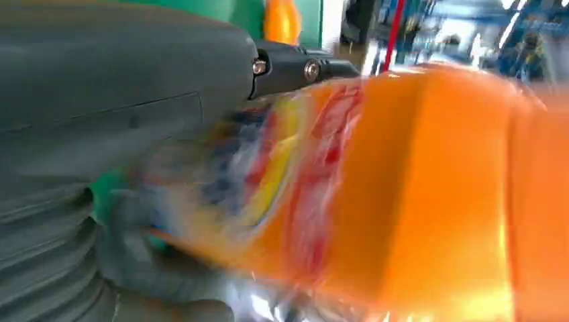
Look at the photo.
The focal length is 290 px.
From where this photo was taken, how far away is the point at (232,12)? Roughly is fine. 47cm
